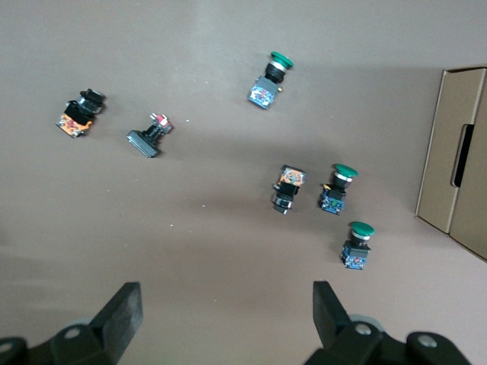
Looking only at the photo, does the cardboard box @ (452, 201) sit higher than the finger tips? Yes.
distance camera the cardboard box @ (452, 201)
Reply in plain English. Estimated at 42.5 cm.
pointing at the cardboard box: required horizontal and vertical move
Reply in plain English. Slide 31.5 cm right and 0.3 cm up.
